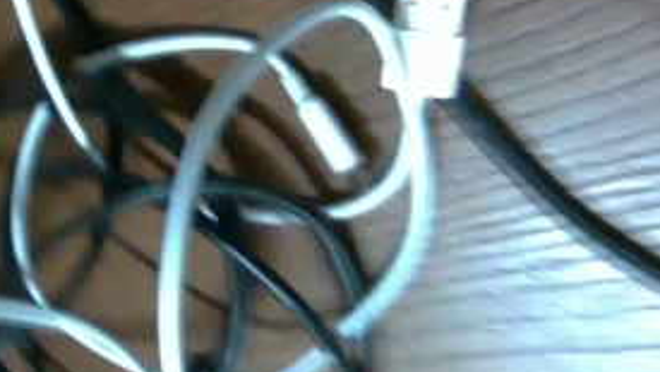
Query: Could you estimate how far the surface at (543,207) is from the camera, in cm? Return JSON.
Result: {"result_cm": 17.5}
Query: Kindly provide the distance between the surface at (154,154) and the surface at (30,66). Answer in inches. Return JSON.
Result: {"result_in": 1.7}
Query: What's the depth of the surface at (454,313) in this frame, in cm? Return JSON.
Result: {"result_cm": 19.2}
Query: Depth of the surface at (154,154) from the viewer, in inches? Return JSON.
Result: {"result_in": 8.1}
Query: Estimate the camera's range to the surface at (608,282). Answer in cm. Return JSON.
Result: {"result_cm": 17.7}
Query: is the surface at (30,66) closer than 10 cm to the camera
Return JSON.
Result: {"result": false}
